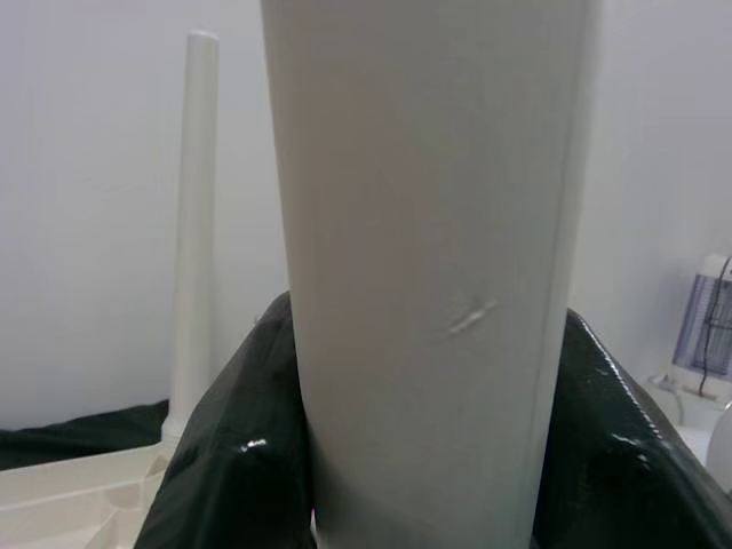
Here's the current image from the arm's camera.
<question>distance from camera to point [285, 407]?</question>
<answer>~5.7 cm</answer>
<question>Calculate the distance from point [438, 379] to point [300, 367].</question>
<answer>~1.9 cm</answer>
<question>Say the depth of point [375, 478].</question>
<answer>~5.9 cm</answer>
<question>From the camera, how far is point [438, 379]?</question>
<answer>~5.4 cm</answer>
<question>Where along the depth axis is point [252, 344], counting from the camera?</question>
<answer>~6.9 cm</answer>
